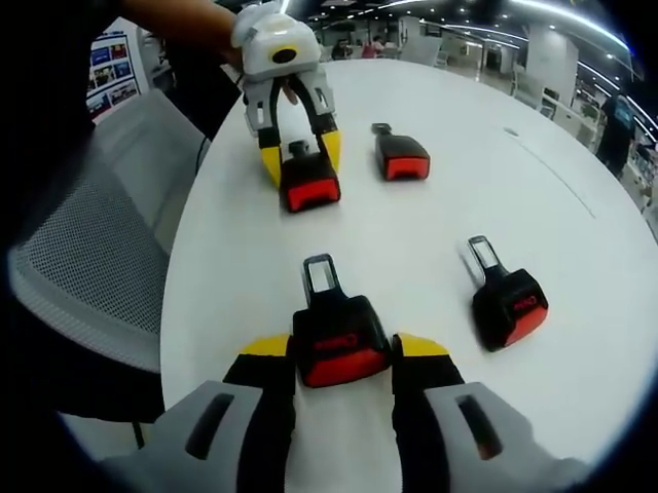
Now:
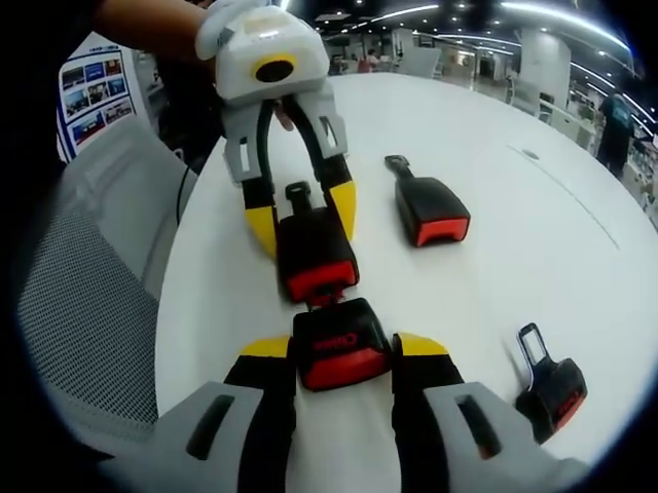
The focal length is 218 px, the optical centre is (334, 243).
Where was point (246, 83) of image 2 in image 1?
[265, 64]
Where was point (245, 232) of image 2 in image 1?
[255, 173]
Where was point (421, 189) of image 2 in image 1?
[394, 141]
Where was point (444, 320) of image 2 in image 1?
[405, 228]
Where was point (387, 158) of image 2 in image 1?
[373, 125]
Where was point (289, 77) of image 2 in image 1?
[293, 60]
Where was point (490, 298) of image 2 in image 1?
[447, 219]
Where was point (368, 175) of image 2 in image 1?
[357, 136]
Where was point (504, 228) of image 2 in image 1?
[467, 177]
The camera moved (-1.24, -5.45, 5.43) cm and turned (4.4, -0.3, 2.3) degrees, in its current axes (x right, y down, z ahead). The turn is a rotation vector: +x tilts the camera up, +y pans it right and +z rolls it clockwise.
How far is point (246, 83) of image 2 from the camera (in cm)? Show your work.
In image 1: (265, 64)
Lens distortion: too large to triangulate
Estimated depth ≈ 10.7 cm
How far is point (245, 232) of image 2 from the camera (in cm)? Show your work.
In image 1: (255, 173)
Lens distortion: too large to triangulate
Estimated depth ≈ 21.3 cm
